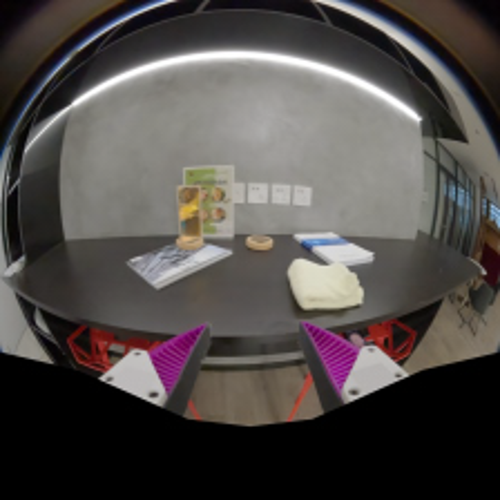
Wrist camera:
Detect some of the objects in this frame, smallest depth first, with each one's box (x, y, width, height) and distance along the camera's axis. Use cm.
cream cloth: [288, 259, 76, 51], 43.9 cm
magazine: [127, 243, 105, 47], 57.8 cm
white blue book: [295, 232, 80, 34], 73.3 cm
round wooden lid: [246, 234, 26, 16], 74.0 cm
green white poster: [183, 165, 51, 74], 76.4 cm
white wall socket: [248, 183, 20, 20], 84.5 cm
white wall socket: [292, 185, 20, 20], 86.3 cm

